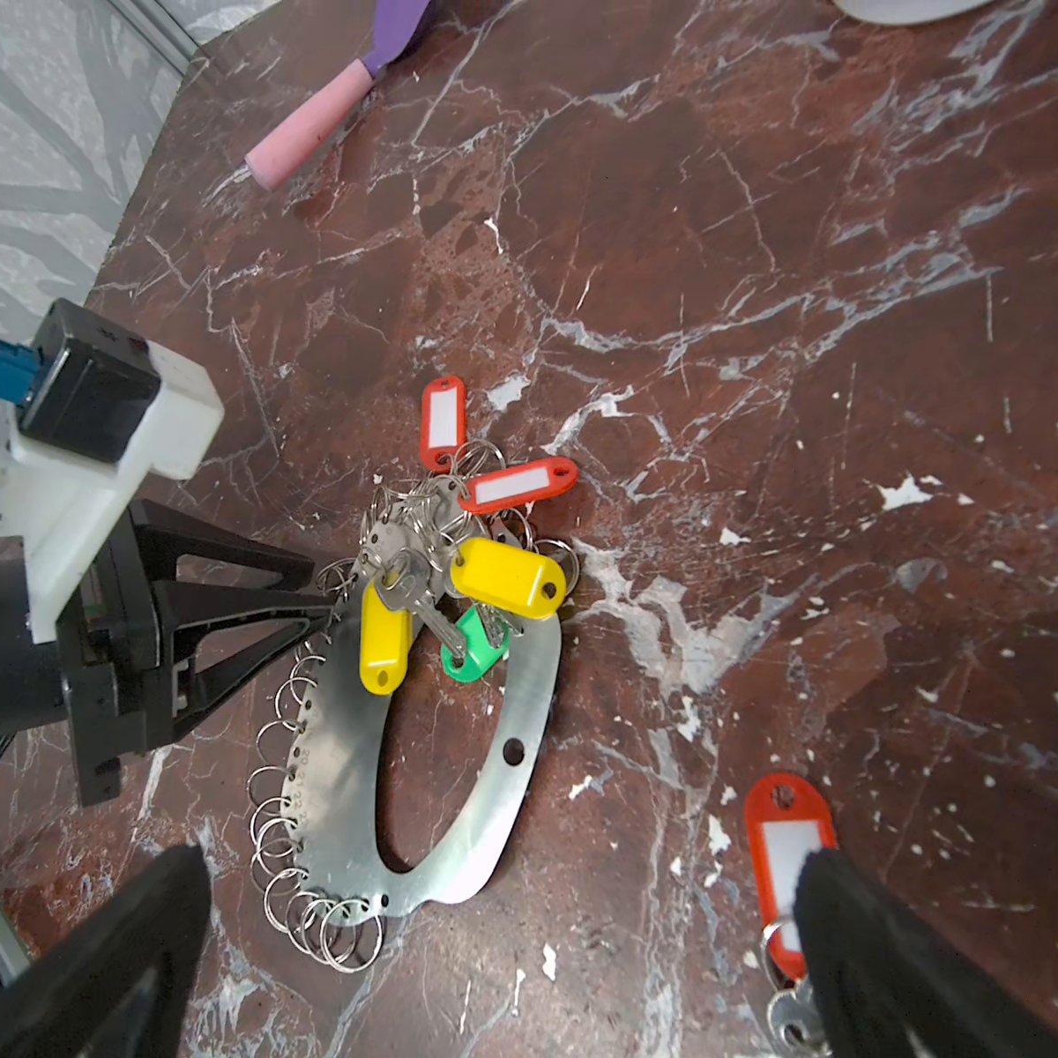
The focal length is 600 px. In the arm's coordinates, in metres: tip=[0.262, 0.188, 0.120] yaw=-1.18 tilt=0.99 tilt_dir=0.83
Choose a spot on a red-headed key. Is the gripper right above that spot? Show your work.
Red-headed key: pixel (542, 479)
Going straight down, the gripper lands at: (684, 834)
Offset right in the picture ≈ -0.035 m
Offset up in the picture ≈ 0.116 m
Picture right, in the arm's axes = (cos(yaw), sin(yaw)) = (cos(-1.18), sin(-1.18)) = (0.381, -0.925)
Picture up, in the arm's axes = (-sin(yaw), cos(yaw)) = (0.925, 0.381)
Move = offset right × picture right + offset up × picture up = -0.035 × (0.381, -0.925) + 0.116 × (0.925, 0.381) = (0.094, 0.077) m
Goal = tip + move = (0.262, 0.188) + (0.094, 0.077) = (0.356, 0.265) m
Distance to move = √(0.094² + 0.077²) = 0.122 m
Lined up (within 0.02 m)? 0.122 ≥ 0.02, so no
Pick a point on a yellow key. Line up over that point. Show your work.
Yellow key: pixel (501, 575)
Going straight down, the gripper lands at: (684, 834)
Offset right in the picture ≈ -0.054 m
Offset up in the picture ≈ 0.083 m
Picture right, in the arm's axes = (cos(yaw), sin(yaw)) = (cos(-1.18), sin(-1.18)) = (0.381, -0.925)
Picture up, in the arm's axes = (-sin(yaw), cos(yaw)) = (0.925, 0.381)
Move = offset right × picture right + offset up × picture up = -0.054 × (0.381, -0.925) + 0.083 × (0.925, 0.381) = (0.056, 0.082) m
Goal = tip + move = (0.262, 0.188) + (0.056, 0.082) = (0.318, 0.270) m
Distance to move = √(0.056² + 0.082²) = 0.099 m
Lined up before the move (within 0.02 m)? 0.099 ≥ 0.02, so no
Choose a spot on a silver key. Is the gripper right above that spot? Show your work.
Silver key: pixel (401, 585)
Going straight down, the gripper lands at: (684, 834)
Offset right in the picture ≈ -0.105 m
Offset up in the picture ≈ 0.087 m
Picture right, in the arm's axes = (cos(yaw), sin(yaw)) = (cos(-1.18), sin(-1.18)) = (0.381, -0.925)
Picture up, in the arm's axes = (-sin(yaw), cos(yaw)) = (0.925, 0.381)
Move = offset right × picture right + offset up × picture up = -0.105 × (0.381, -0.925) + 0.087 × (0.925, 0.381) = (0.040, 0.130) m
Goal = tip + move = (0.262, 0.188) + (0.040, 0.130) = (0.302, 0.318) m
Distance to move = √(0.040² + 0.130²) = 0.136 m
Lined up (within 0.02 m)? 0.136 ≥ 0.02, so no
